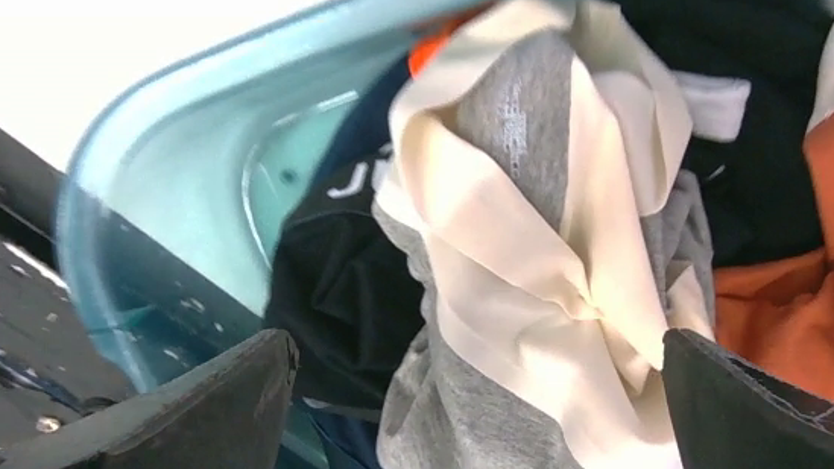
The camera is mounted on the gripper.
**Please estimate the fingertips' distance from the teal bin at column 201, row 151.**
7.8 inches

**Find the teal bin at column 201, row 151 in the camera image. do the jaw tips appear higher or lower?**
lower

